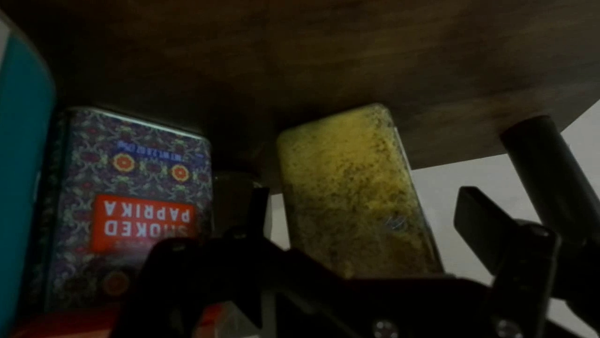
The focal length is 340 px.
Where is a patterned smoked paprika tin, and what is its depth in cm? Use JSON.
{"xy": [132, 198], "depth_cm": 13.3}
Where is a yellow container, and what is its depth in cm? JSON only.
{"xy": [353, 167], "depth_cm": 14.5}
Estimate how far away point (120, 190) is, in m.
0.13
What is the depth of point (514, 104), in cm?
18.5
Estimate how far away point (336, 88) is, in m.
0.15
